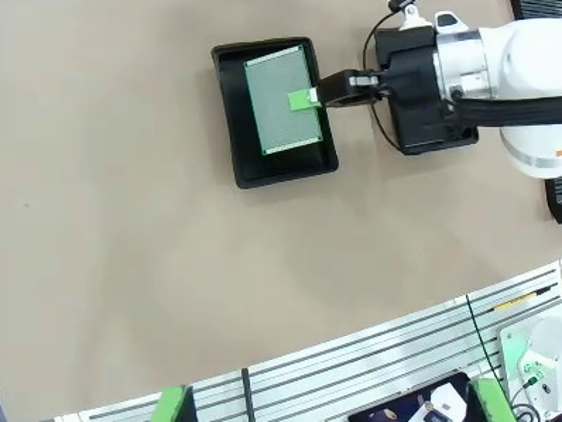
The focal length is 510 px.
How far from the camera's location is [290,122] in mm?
611

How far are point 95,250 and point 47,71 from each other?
245 mm

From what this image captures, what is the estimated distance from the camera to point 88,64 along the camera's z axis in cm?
62.4

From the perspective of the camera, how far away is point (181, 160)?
64.9 centimetres

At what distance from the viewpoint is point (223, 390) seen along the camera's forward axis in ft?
2.547

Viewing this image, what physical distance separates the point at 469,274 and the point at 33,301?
0.629m

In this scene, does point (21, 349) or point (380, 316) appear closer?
point (21, 349)

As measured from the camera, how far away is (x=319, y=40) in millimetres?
702

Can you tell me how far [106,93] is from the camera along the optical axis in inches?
24.77

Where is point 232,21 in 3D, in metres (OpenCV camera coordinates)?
(-0.071, -0.262, 0.673)

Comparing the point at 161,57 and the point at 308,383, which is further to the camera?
the point at 308,383

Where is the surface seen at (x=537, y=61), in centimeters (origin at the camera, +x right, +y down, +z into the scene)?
(23.8, -14.5, 42.3)

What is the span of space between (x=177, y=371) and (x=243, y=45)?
1.424 feet

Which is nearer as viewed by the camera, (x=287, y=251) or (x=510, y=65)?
(x=510, y=65)

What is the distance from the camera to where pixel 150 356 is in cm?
62.8

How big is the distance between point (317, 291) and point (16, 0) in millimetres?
587

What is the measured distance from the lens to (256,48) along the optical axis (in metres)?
0.653

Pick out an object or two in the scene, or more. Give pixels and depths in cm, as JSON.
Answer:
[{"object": "board", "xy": [268, 103], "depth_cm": 62.1}]
